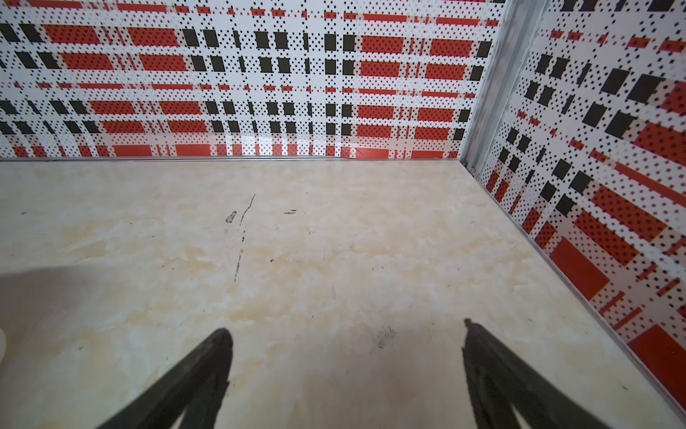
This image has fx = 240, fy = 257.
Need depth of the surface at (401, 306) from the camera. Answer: It's 227 mm away.
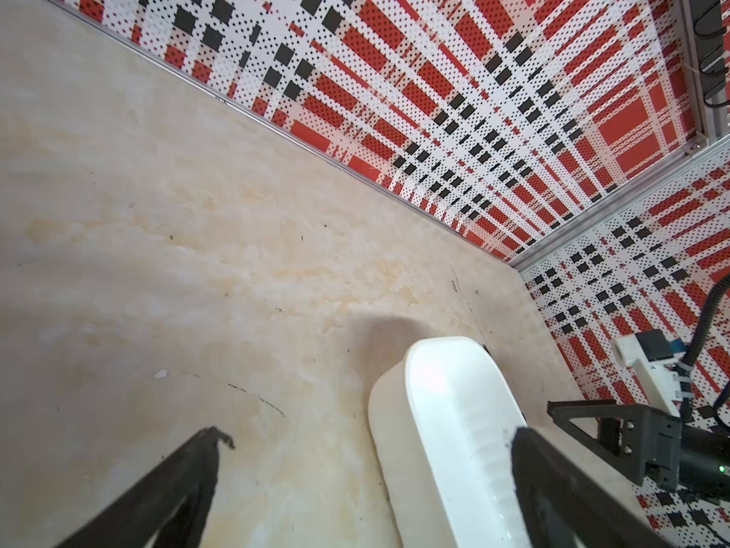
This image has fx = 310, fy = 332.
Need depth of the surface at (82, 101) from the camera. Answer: It's 265 mm away.
